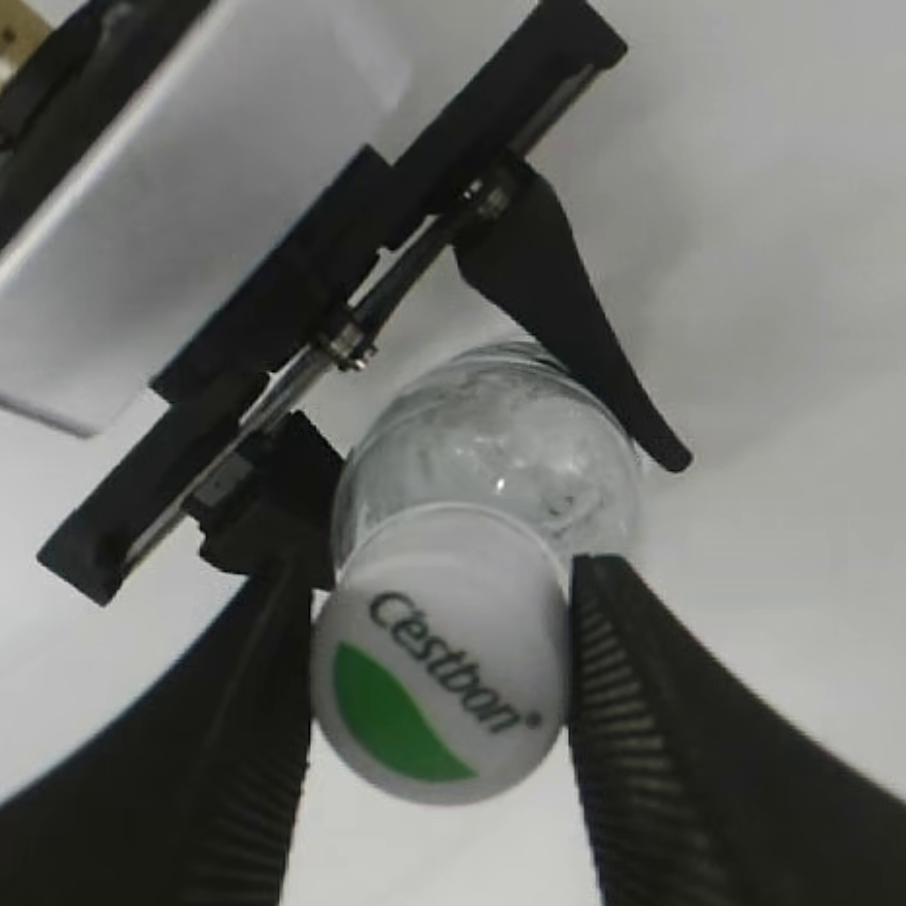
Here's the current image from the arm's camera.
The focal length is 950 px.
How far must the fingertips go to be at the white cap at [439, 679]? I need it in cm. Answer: about 0.7 cm
